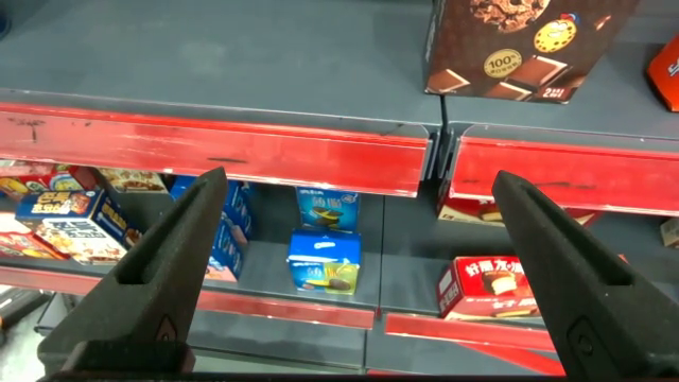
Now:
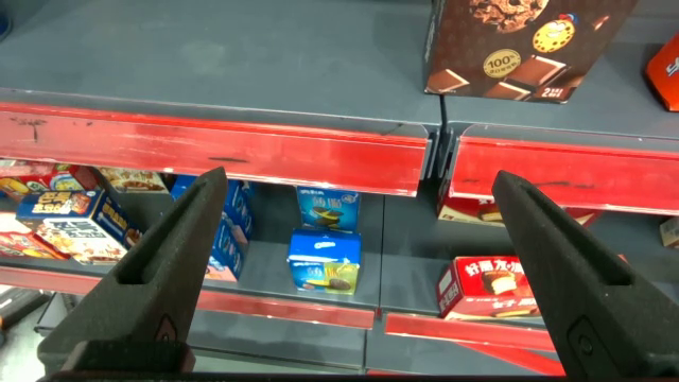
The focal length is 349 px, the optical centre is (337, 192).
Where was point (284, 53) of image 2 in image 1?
[284, 53]
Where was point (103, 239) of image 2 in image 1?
[102, 239]
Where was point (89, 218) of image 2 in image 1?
[89, 218]
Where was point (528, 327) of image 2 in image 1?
[528, 327]
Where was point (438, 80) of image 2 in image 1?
[439, 80]
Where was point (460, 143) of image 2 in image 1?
[461, 144]
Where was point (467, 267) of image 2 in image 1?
[467, 268]
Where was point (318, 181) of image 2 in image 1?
[318, 182]
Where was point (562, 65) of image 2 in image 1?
[564, 65]
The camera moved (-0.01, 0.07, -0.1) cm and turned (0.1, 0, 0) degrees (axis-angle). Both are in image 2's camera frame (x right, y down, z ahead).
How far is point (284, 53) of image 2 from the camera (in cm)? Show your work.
In image 1: (284, 53)
Lens distortion: small
With the camera's turn undone = (284, 53) rotated by (-0.1, 0, 0) degrees = (284, 54)
Disparity in y = 54 - 53 = 1 px, too small to triangulate
Estimated depth: about 23.9 cm
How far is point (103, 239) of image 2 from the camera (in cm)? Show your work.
In image 1: (102, 239)
Lens distortion: small
With the camera's turn undone = (102, 239) rotated by (-0.1, 0, 0) degrees = (102, 240)
Disparity in x = 102 - 103 = -1 px, too small to triangulate
Estimated depth: about 47.7 cm
